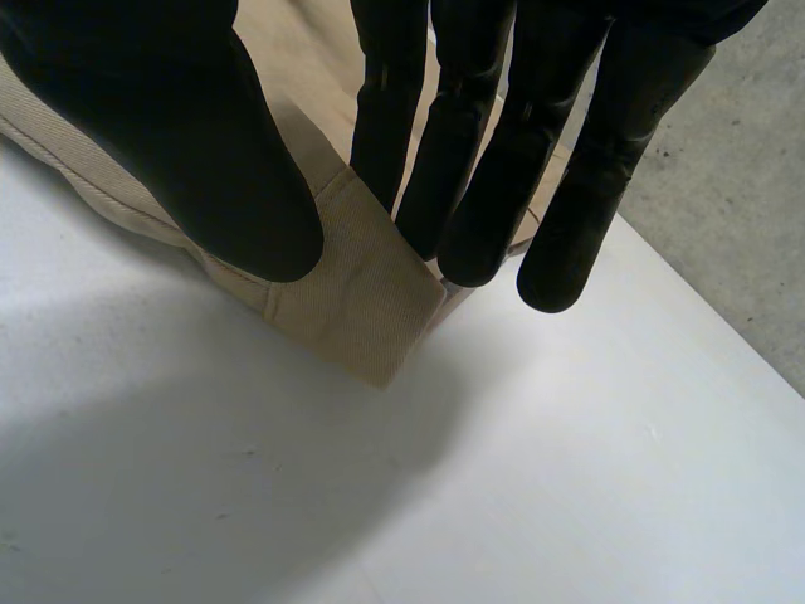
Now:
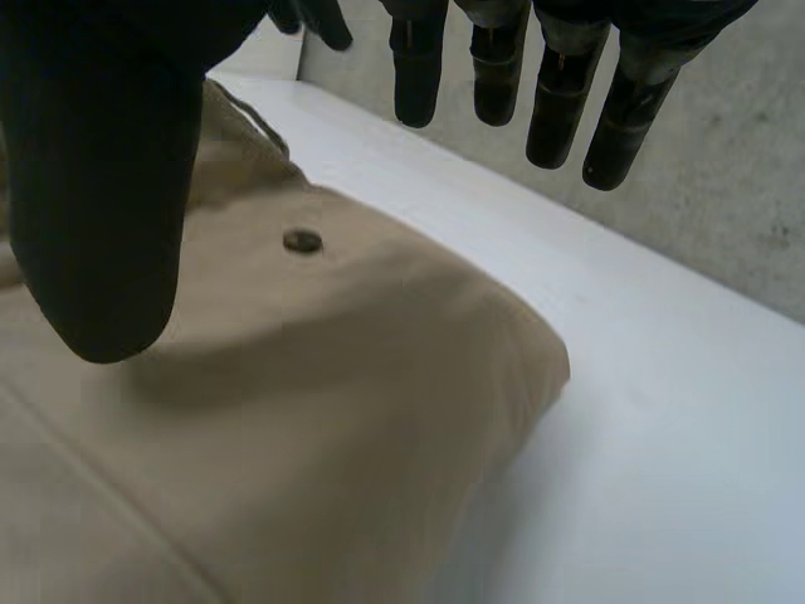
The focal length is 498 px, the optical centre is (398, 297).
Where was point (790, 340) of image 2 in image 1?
[630, 245]
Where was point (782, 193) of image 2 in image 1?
[675, 117]
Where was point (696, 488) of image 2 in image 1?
hidden
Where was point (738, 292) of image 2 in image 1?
hidden
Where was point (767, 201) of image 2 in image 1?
[660, 123]
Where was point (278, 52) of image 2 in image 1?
out of view
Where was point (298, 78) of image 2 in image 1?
out of view
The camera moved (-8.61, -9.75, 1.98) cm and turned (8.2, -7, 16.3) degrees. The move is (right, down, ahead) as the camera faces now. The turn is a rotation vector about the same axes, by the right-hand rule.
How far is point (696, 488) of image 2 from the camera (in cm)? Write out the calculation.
Same point in image 1: hidden, so can't triangulate
Estimated depth ≈ 26.0 cm
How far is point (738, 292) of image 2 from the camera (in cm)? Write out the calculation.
Same point in image 1: hidden, so can't triangulate
Estimated depth ≈ 53.8 cm
